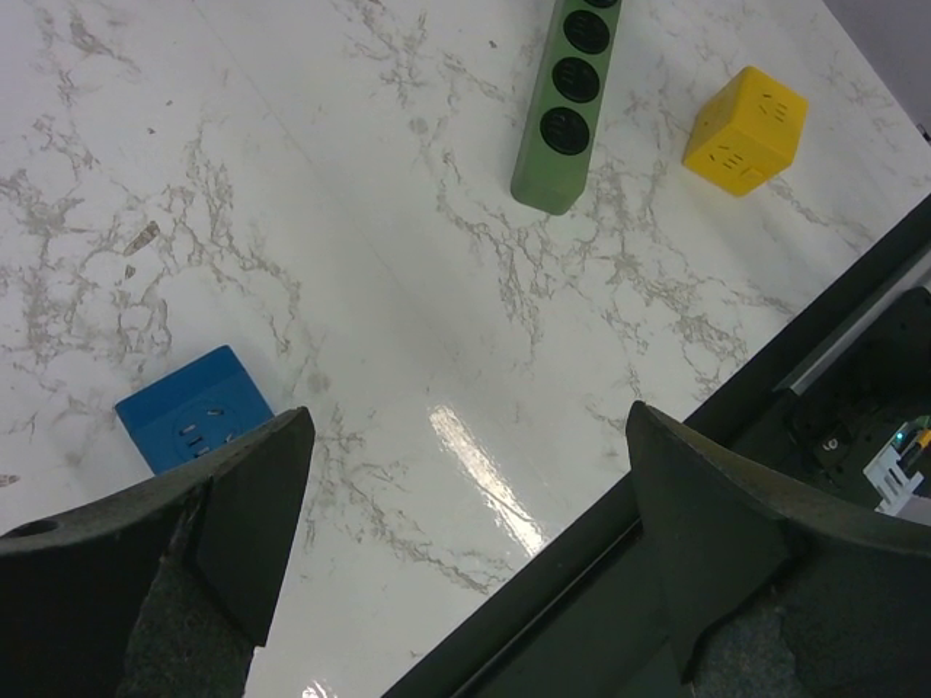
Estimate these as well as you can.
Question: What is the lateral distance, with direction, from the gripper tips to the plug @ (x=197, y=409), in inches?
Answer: Left 5.1 inches.

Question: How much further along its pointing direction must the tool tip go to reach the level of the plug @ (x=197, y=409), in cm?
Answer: Approx. 7.1 centimetres.

